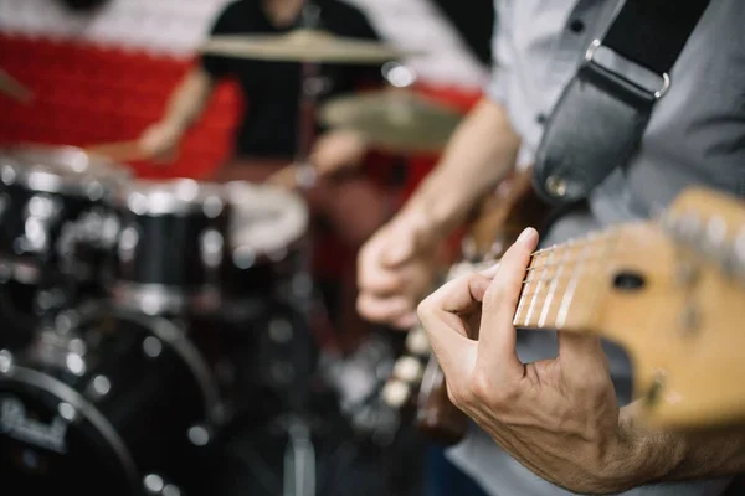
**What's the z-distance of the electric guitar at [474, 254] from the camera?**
around 1.41 m

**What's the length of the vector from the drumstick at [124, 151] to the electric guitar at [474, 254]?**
around 1.55 m

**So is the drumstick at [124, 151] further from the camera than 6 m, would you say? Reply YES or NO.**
NO

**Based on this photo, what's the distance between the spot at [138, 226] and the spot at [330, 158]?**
around 0.57 m

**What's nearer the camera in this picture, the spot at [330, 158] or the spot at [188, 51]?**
the spot at [330, 158]

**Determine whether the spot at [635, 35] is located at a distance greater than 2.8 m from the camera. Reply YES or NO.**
NO

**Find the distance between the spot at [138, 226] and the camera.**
around 2.00 m

